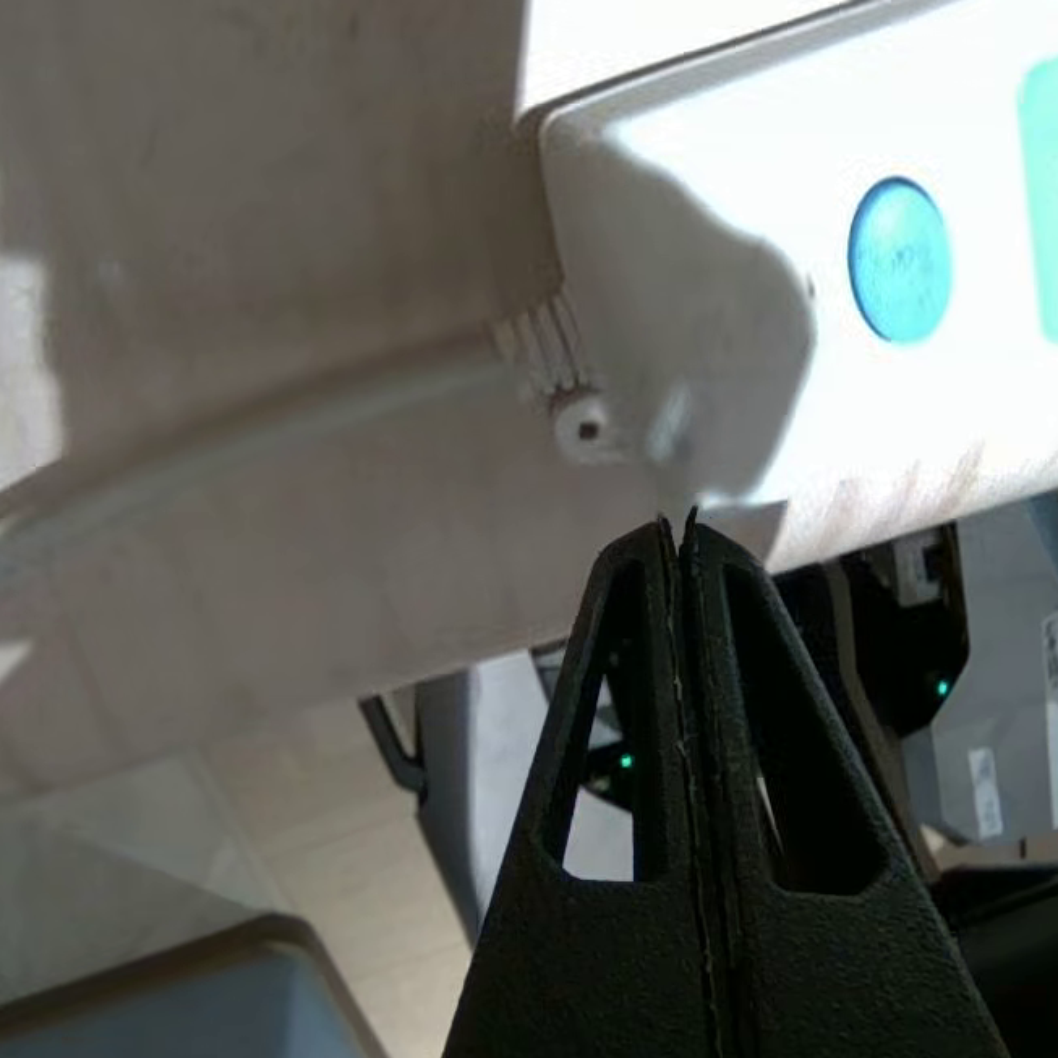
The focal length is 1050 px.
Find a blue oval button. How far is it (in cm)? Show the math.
Location: (900, 273)
Edge pixels: (899, 179), (899, 342)
Apparent size = 342 - 179 = 163 px
Physical size ≈ 1.9 cm
Depth = focal length * physical size / apparent size = 1050 * 1.9 / 163 = 12.2 cm
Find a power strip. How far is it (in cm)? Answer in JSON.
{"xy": [1008, 240], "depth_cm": 12.8}
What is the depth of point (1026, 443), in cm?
13.9
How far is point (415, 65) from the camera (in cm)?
13.3
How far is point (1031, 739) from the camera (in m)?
0.840
